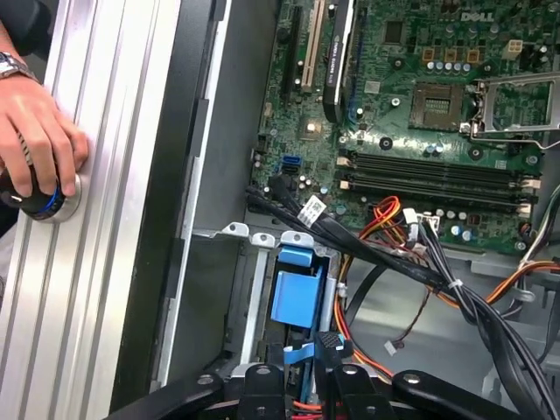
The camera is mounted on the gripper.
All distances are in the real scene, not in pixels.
The point at (510, 205) and the point at (542, 68) are 12.5cm apart.
The distance from the camera to the point at (479, 136) is 29.3cm.
In camera coordinates, the point at (386, 56) has a depth of 31.7cm.
The point at (510, 205) appears at a camera distance of 26.0cm.
The point at (542, 68) is at a depth of 28.6cm.
